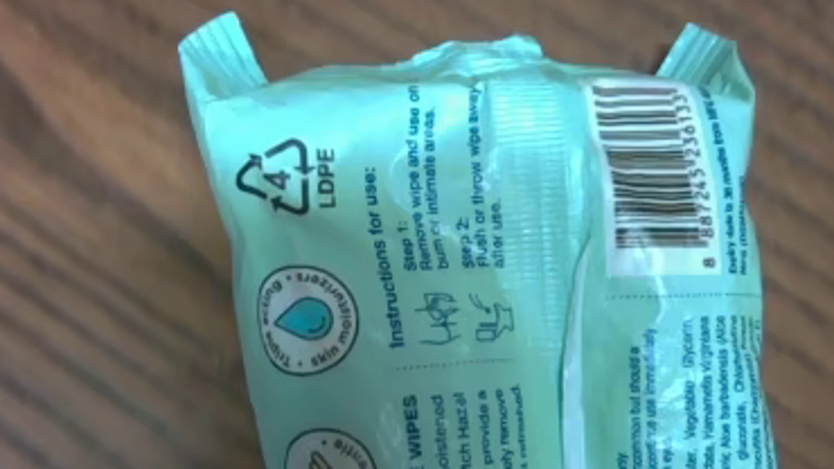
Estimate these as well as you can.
In the real world, how long is the barcode at pixel (659,192)? [cm]
3
Depth to the packet at pixel (499,278), please. [cm]
9
